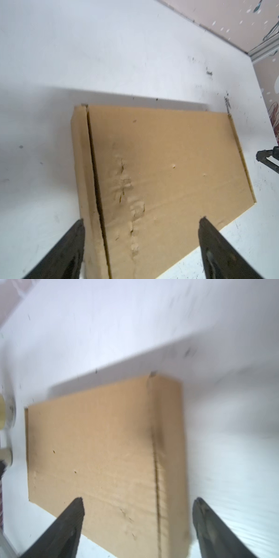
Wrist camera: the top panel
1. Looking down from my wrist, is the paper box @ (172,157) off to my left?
no
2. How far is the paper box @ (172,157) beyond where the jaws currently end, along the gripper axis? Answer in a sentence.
Ignoring sideways offset, the paper box @ (172,157) is ahead of the fingertips along the gripper's pointing direction by 4.0 in.
